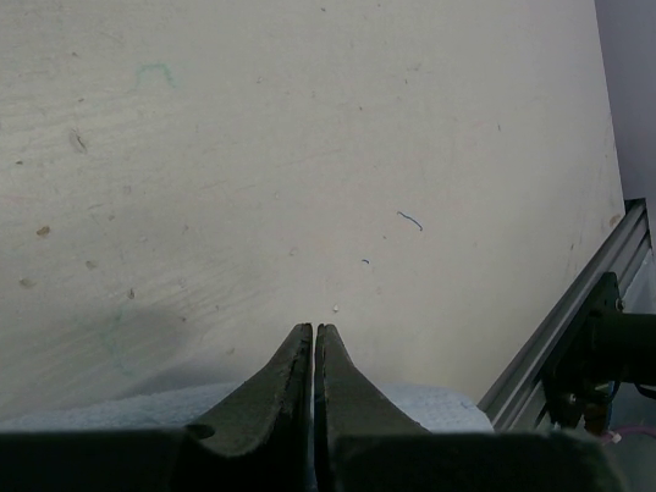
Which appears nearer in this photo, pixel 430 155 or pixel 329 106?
pixel 329 106

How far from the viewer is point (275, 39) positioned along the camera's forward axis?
8.00 inches

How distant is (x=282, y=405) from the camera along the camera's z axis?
0.278ft

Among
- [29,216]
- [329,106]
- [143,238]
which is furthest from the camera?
[329,106]

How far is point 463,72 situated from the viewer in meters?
0.31

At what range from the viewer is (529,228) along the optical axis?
0.37 meters

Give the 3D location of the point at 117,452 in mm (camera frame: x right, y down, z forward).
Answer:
(-15, 14, 33)

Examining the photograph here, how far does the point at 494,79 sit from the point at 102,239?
296mm

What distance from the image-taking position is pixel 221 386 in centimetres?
16.8

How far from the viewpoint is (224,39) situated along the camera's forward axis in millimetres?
185

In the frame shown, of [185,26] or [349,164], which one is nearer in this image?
[185,26]

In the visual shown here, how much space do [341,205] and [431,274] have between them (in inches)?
3.18

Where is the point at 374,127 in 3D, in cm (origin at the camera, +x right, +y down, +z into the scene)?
(2.4, -6.1, 24.6)

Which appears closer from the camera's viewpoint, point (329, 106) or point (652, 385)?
point (329, 106)

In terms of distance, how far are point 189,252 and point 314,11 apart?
0.13 meters

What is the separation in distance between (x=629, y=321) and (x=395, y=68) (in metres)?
0.31

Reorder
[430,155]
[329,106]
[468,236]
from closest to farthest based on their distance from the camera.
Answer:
[329,106] → [430,155] → [468,236]

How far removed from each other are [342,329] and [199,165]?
3.87 inches

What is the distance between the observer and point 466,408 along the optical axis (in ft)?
0.59

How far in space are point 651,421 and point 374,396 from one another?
649mm

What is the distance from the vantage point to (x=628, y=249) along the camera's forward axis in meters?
0.56

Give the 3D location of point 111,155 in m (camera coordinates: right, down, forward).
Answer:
(-0.069, -0.029, 0.154)

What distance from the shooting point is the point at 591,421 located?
42.7cm
